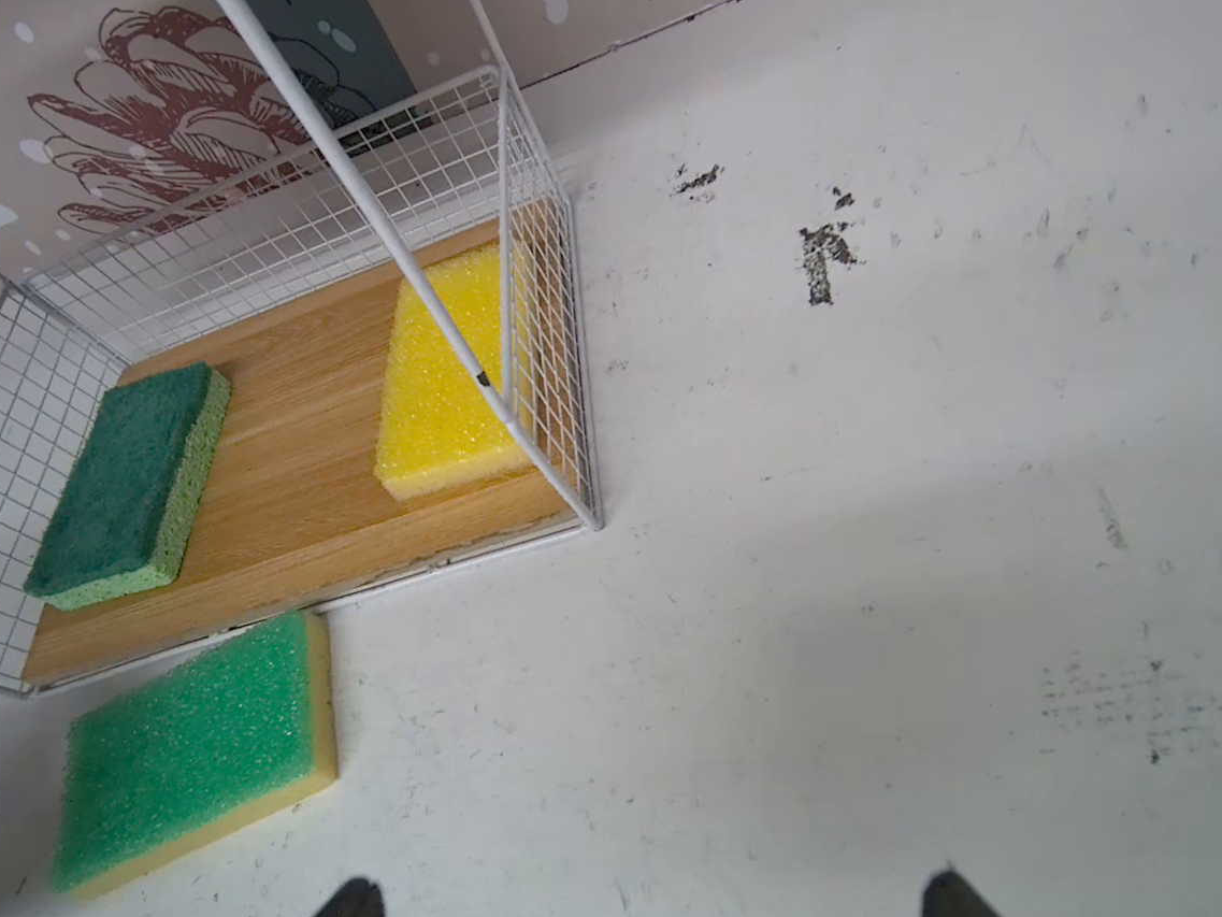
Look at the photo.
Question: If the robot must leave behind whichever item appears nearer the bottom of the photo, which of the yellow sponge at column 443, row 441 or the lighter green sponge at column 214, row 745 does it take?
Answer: the yellow sponge

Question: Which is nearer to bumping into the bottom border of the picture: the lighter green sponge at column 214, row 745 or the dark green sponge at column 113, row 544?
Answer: the lighter green sponge

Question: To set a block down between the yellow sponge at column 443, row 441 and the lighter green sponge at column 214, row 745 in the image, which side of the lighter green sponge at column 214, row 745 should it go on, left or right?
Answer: right

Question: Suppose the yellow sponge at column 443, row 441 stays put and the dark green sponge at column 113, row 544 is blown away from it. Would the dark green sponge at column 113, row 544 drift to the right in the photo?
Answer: no

